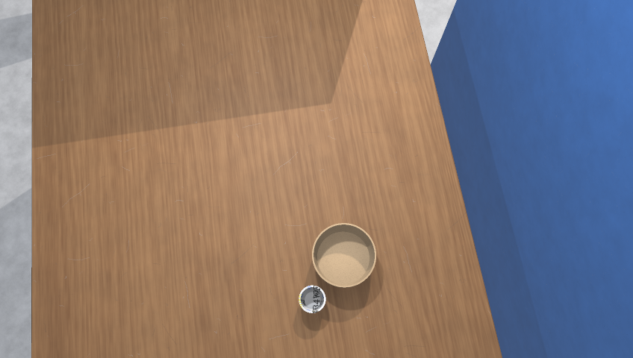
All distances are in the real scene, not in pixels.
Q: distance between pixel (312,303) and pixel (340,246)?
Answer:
11cm
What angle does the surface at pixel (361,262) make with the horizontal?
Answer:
0 deg
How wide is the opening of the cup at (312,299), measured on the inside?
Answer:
4cm
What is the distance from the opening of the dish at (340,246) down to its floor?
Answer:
4cm
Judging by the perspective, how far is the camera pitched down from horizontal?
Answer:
74 deg
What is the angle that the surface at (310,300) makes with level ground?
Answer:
0 deg
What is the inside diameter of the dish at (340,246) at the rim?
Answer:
10cm
